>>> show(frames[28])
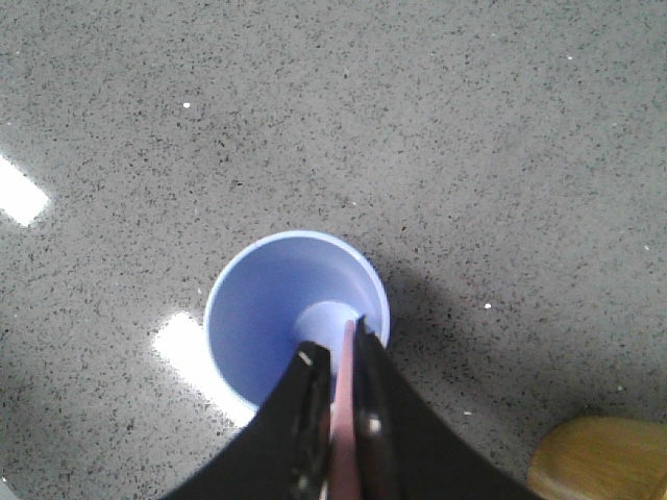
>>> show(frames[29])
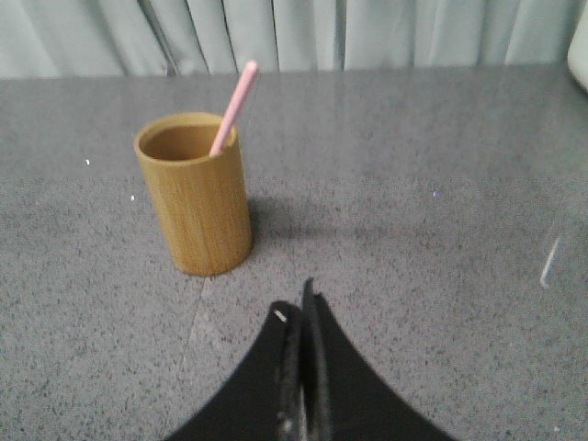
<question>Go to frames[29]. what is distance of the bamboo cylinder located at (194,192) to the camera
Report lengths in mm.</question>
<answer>352</answer>
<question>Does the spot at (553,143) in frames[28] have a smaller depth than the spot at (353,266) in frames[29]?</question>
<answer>Yes.</answer>
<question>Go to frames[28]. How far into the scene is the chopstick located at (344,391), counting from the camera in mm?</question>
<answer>104</answer>
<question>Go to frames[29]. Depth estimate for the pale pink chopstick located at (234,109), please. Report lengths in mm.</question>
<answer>309</answer>
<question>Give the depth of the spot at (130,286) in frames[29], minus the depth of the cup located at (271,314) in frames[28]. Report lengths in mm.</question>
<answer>140</answer>
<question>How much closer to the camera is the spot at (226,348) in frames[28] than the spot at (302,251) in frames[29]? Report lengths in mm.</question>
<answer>212</answer>
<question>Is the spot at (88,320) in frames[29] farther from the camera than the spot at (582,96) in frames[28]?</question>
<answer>Yes.</answer>
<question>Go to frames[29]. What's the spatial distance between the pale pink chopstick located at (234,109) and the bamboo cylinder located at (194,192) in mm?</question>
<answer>79</answer>
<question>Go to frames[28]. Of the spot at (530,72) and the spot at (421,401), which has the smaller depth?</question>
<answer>spot at (421,401)</answer>
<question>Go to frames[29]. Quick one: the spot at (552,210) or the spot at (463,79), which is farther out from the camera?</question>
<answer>spot at (463,79)</answer>
